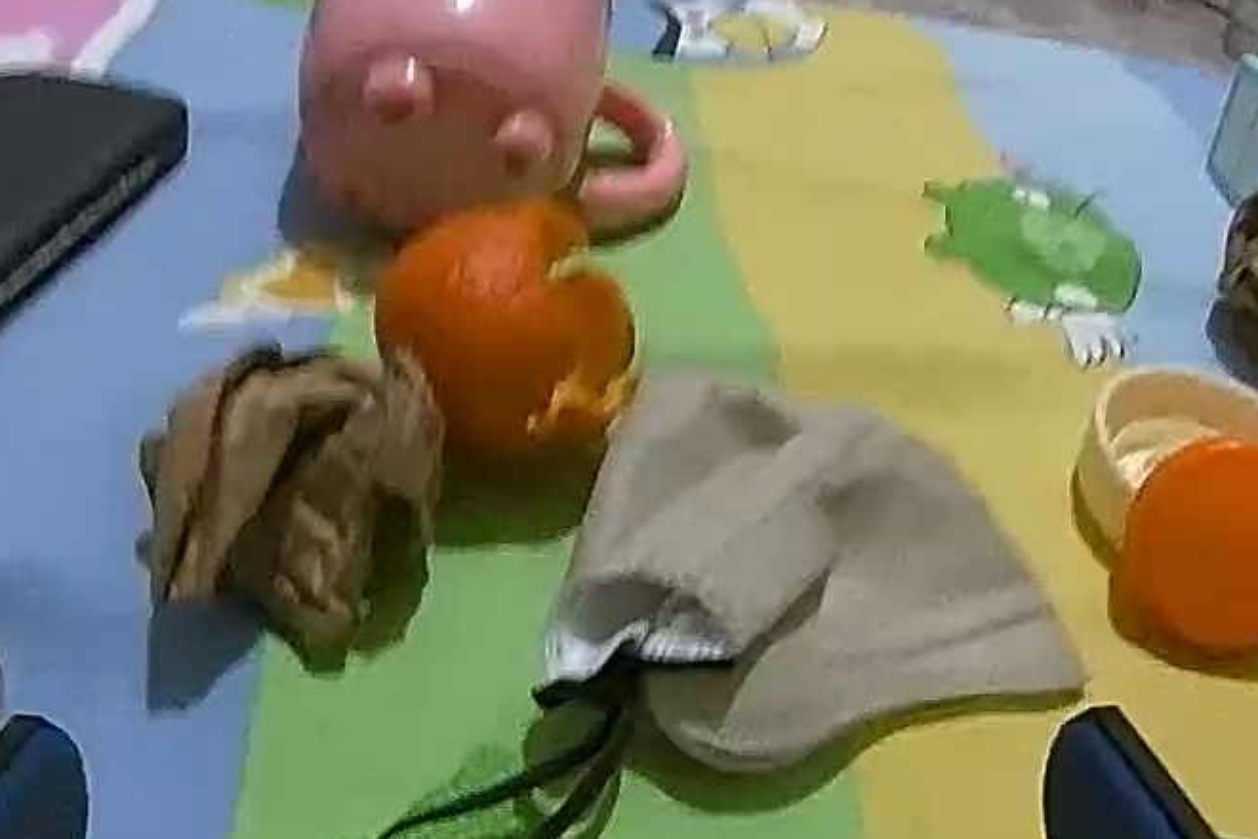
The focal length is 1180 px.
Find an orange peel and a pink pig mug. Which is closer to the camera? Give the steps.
Orange peel: at (513, 330), depth ≈ 20.1 cm
Pink pig mug: at (466, 82), depth ≈ 25.4 cm
Comparison: 20.1 < 25.4
Closer to the camera: orange peel
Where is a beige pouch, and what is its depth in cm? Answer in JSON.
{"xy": [790, 597], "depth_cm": 17.7}
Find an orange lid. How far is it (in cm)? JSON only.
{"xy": [1209, 492], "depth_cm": 19.4}
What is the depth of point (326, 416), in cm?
18.1
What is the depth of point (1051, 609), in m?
0.199
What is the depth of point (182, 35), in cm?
37.7
